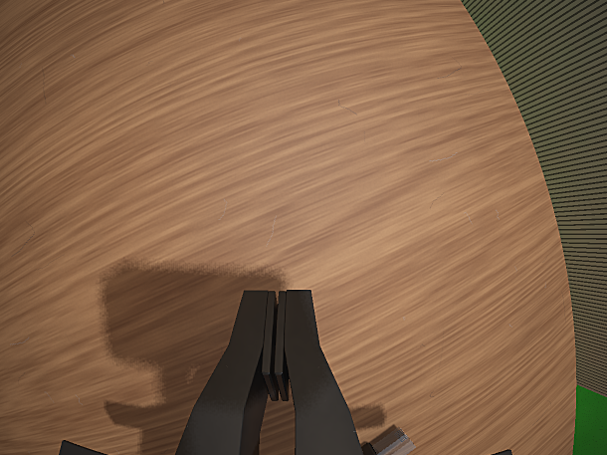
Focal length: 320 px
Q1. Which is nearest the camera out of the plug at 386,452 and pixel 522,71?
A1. The plug at 386,452.

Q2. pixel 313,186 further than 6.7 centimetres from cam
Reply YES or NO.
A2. YES.

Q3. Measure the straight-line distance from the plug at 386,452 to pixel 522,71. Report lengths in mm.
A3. 585 millimetres.

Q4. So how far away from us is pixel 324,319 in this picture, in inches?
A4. 4.5 inches.

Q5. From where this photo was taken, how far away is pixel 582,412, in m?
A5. 1.137 metres.

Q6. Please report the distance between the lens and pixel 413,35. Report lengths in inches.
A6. 4.9 inches.

